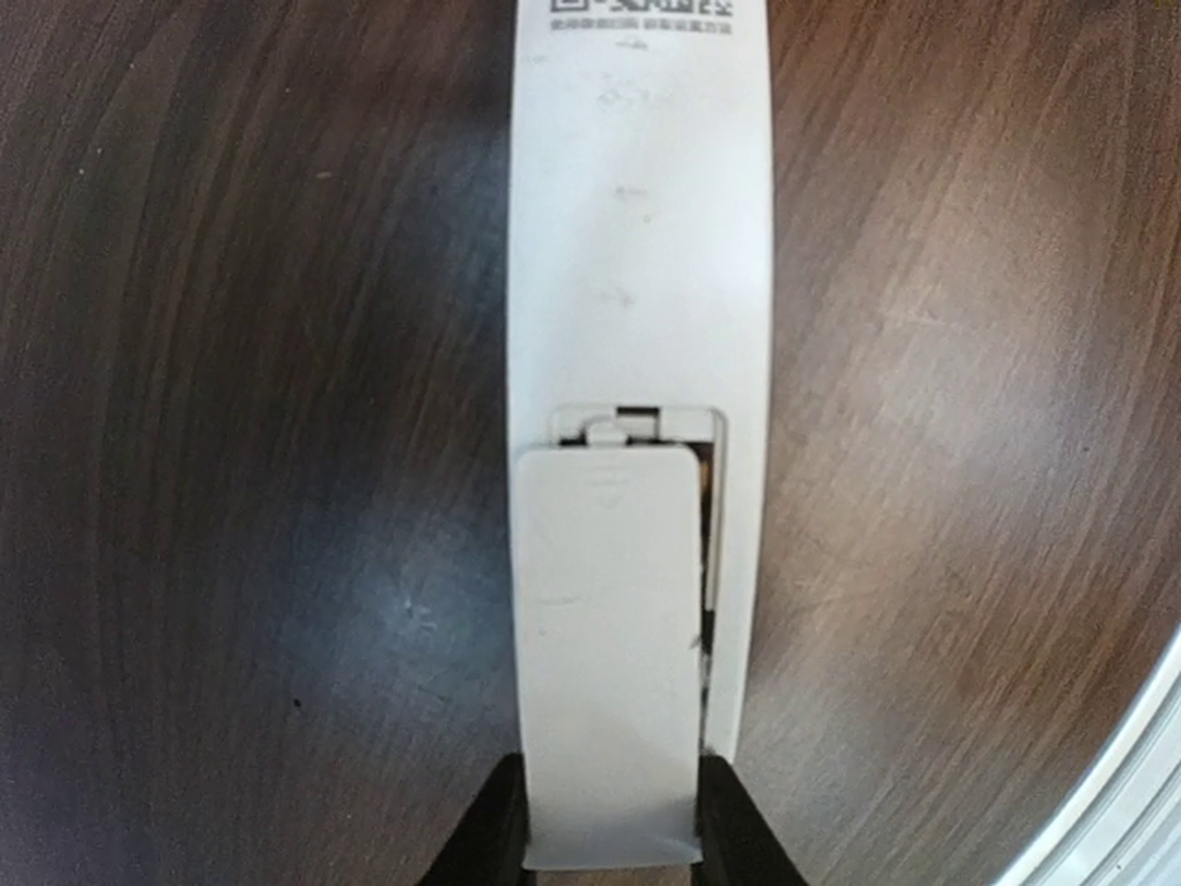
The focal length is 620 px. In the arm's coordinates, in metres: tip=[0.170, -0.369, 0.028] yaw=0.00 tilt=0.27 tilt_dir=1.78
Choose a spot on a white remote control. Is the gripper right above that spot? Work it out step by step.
White remote control: at (637, 222)
Spot straight below the gripper: (612, 784)
Error right in the image: about 0.003 m
Error up in the image: about 0.086 m
Image right, in the arm's axes = (cos(yaw), sin(yaw)) = (cos(0.00), sin(0.00)) = (1.000, 0.000)
Image up, in the arm's axes = (-sin(yaw), cos(yaw)) = (0.000, 1.000)
Move = error right * image right + error up * image up = 0.003 * (1.000, 0.000) + 0.086 * (0.000, 1.000) = (0.003, 0.086) m
Target = tip + move = (0.170, -0.369) + (0.003, 0.086) = (0.173, -0.283) m
Length of the move = sqrt(0.003^2 + 0.086^2) = 0.086 m
Lined up (within 0.02 m)? 0.086 >= 0.02, so no
